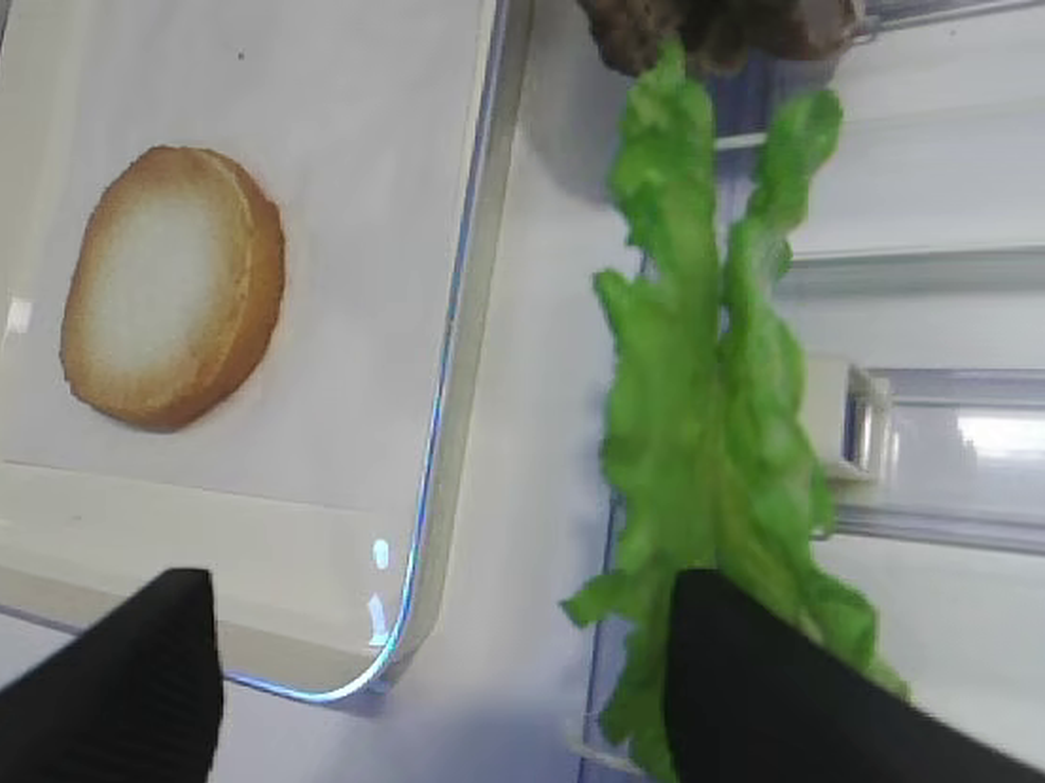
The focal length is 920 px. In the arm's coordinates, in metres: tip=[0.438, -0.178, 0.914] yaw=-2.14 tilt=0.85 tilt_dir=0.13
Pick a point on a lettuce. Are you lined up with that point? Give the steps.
Lettuce: pixel (707, 458)
Where the gripper would land if it went straight down: (722, 627)
Error right in the picture ≈ 0.036 m
Error up in the picture ≈ 0.017 m
Picture right, in the arm's axes = (cos(yaw), sin(yaw)) = (cos(-2.14), sin(-2.14)) = (-0.539, -0.842)
Picture up, in the arm's axes = (-sin(yaw), cos(yaw)) = (0.842, -0.539)
Move = error right * picture right + error up * picture up = 0.036 * (-0.539, -0.842) + 0.017 * (0.842, -0.539) = (-0.005, -0.039) m
Target = tip + move = (0.438, -0.178) + (-0.005, -0.039) = (0.433, -0.217) m
Distance to move = sqrt((-0.005)^2 + (-0.039)^2) = 0.039 m
Lined up (within 0.02 m)? 0.039 >= 0.02, so no
